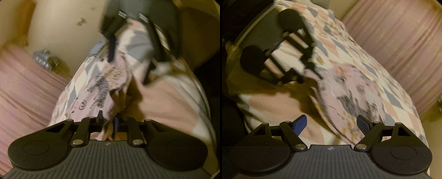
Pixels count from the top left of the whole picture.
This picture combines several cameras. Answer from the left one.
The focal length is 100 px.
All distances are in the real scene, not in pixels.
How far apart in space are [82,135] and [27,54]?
2.62 m

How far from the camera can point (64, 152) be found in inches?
1.83

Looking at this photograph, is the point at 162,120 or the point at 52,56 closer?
the point at 162,120

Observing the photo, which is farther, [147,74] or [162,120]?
[147,74]

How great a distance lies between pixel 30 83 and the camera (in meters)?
1.61

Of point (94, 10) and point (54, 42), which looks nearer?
point (94, 10)

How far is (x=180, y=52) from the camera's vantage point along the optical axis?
84 mm

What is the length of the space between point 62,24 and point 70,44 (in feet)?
1.54

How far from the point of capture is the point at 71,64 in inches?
86.58

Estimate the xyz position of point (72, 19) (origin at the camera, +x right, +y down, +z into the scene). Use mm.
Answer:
(-653, -1273, 1513)

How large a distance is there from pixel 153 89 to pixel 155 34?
0.08 meters

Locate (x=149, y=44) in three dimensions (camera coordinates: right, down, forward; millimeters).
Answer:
(97, -103, 213)

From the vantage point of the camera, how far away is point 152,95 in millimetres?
132

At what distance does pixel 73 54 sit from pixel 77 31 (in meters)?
0.53

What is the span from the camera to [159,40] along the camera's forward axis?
0.302ft

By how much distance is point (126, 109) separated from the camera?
0.513ft

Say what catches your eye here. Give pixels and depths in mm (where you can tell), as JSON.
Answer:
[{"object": "printed garment", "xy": [96, 85]}, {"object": "cream wall", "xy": [61, 27], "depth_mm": 1627}]

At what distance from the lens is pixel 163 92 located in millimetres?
119
